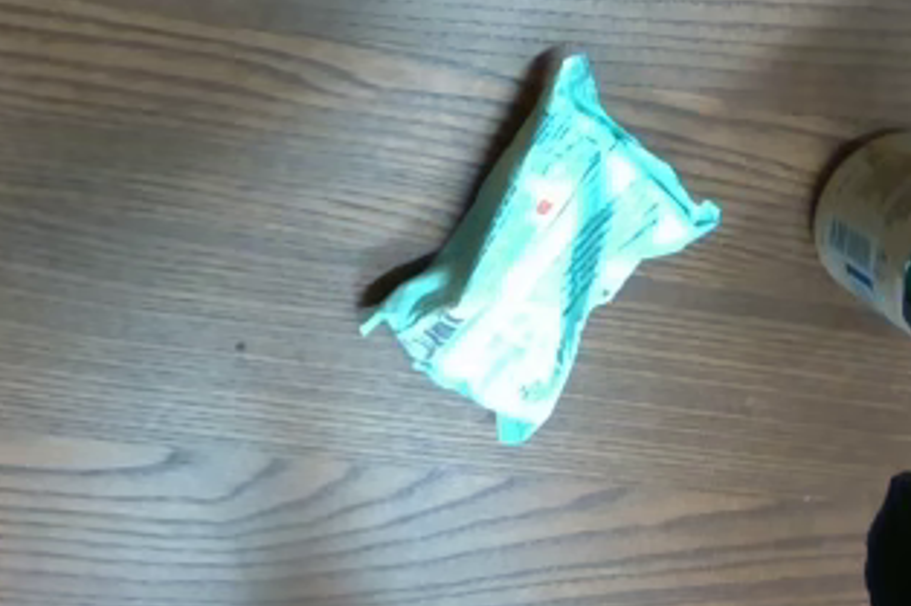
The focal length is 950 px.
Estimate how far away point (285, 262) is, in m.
0.340
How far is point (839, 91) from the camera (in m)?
0.349
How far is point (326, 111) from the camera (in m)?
0.326
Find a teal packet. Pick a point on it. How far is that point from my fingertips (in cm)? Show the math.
Where the fingertips would meet: at (414, 510), depth ≈ 9.5 cm
Teal packet: at (543, 245), depth ≈ 32.0 cm
Ahead = object depth − fingertip depth = 32.0 − 9.5 = 22.5 cm
Right of the fingertips ≈ 4.2 cm
Down from the fingertips ≈ -1.1 cm
Straight-line distance = √(ahead² + right² + down²) = √(22.5² + 4.2² + (-1.1)²) = 22.9 cm
